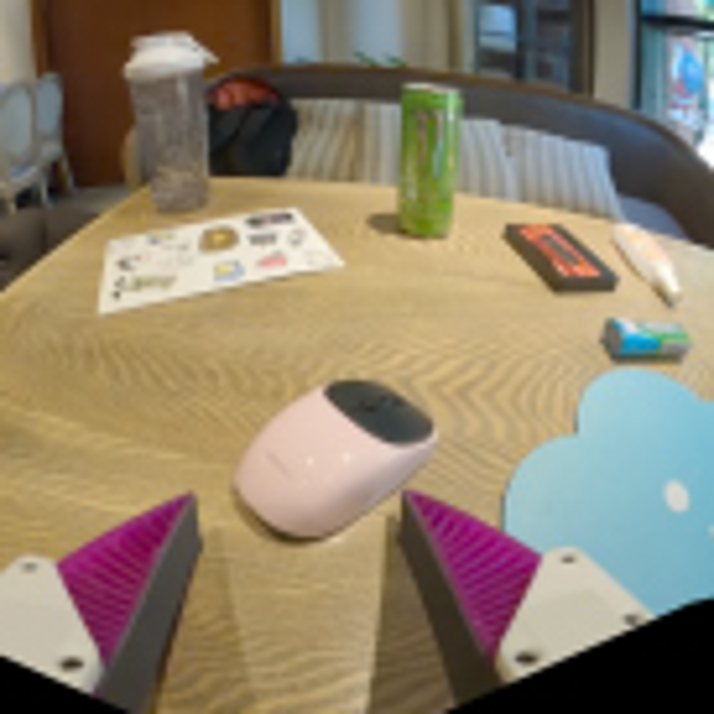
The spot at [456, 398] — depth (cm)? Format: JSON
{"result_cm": 27.9}
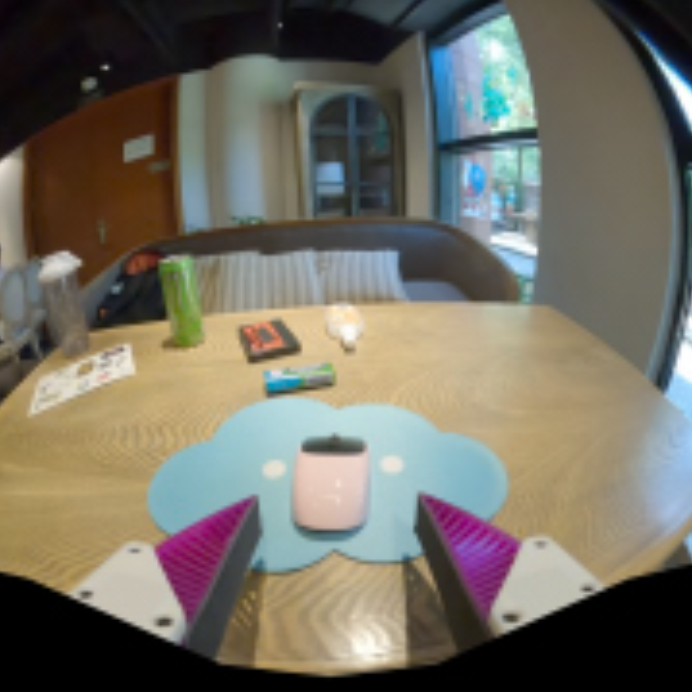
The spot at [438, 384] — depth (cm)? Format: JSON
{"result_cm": 41.4}
